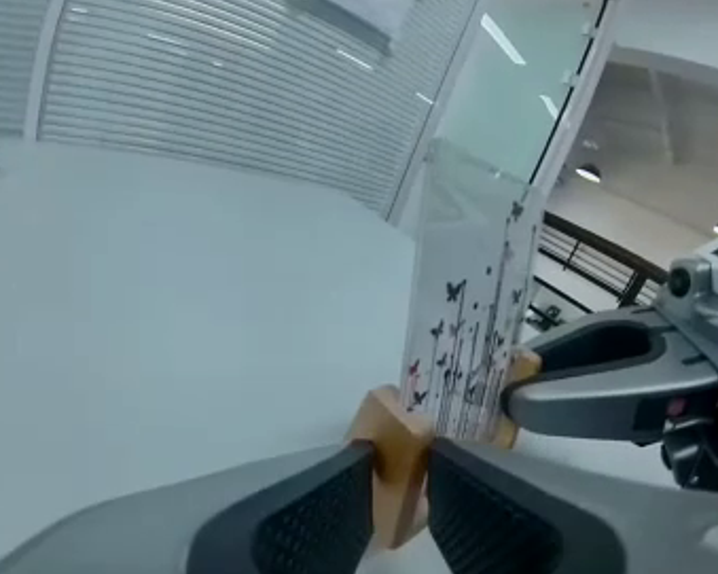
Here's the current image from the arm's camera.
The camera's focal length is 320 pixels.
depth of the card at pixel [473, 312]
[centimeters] 12.0
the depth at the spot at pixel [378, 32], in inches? 31.9
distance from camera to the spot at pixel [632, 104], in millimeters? 3152
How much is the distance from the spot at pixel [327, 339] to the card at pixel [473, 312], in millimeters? 205
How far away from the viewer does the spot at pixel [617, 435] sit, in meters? 0.106
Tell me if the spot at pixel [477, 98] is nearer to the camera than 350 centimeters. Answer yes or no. Yes
